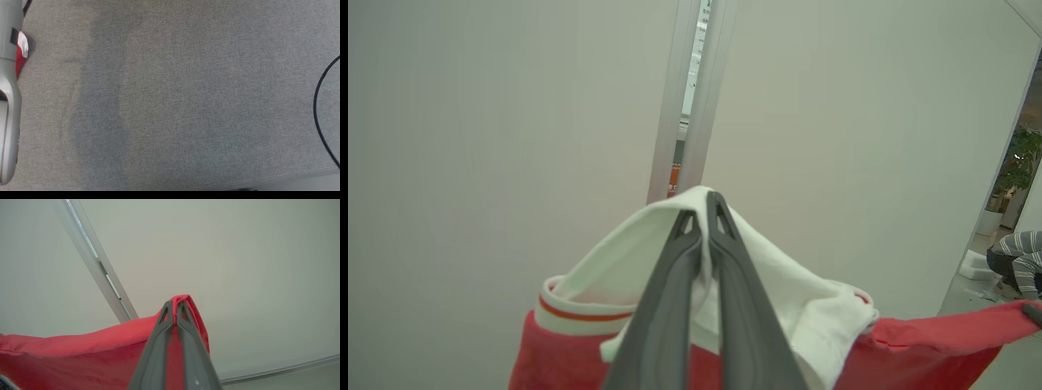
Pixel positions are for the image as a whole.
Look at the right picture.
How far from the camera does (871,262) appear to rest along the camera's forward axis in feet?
2.05

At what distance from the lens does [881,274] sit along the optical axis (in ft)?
2.13

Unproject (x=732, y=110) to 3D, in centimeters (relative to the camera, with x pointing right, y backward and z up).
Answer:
(5.9, -41.4, 12.1)

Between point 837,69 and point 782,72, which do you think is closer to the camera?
point 782,72

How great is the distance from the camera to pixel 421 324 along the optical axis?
0.34 meters

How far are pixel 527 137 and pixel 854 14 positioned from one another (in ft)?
1.82

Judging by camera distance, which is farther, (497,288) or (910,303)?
(910,303)

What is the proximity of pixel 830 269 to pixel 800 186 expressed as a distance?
222mm

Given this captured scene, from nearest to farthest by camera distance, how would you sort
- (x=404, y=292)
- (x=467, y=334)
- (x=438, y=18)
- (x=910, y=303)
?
(x=438, y=18) → (x=404, y=292) → (x=467, y=334) → (x=910, y=303)

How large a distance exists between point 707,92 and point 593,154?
0.607 feet

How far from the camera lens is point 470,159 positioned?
1.037ft

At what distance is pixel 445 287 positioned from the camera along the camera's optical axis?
339mm

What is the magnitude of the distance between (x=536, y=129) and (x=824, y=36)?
18.46 inches

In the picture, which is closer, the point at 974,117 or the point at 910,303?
the point at 974,117

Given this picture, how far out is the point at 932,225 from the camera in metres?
0.69

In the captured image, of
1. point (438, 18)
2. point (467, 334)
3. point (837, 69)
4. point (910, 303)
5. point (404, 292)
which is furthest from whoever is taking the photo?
point (910, 303)

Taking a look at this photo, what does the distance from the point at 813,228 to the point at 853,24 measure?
0.38m

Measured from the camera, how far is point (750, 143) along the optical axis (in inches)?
17.31

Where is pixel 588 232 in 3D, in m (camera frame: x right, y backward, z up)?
(-0.156, -0.385, -0.065)

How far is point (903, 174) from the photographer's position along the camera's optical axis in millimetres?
594

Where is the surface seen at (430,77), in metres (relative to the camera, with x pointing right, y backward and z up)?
(-0.297, -0.282, 0.124)

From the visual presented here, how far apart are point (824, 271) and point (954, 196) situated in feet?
1.54

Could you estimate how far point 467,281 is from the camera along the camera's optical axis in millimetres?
347
